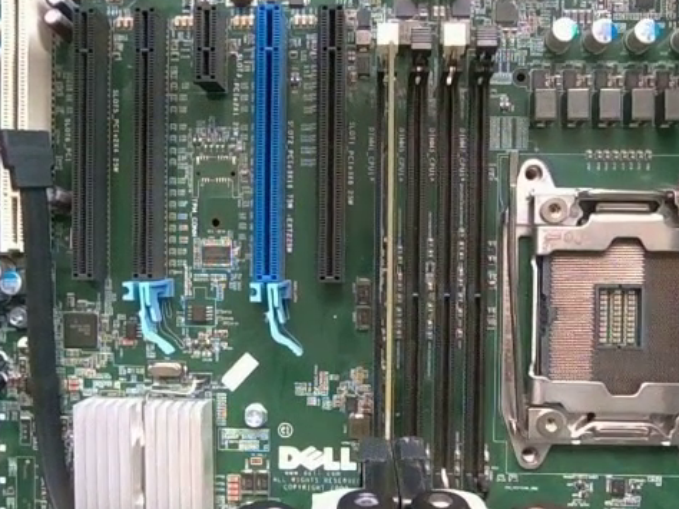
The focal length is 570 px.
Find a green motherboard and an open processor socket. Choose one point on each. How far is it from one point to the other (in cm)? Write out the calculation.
Green motherboard: at (217, 343), depth ≈ 19.3 cm
Open processor socket: at (625, 307), depth ≈ 18.6 cm
Gap in the image plane ≈ 13.7 cm
Depth gap = 19.3 − 18.6 = 0.7 cm
Distance = √(gap in the image plane² + depth gap²) = √(13.7² + 0.7²) = 13.7 cm
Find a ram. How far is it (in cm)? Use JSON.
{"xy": [388, 243], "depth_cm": 18.5}
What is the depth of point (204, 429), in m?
0.186
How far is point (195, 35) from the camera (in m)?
0.183
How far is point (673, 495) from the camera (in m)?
0.188
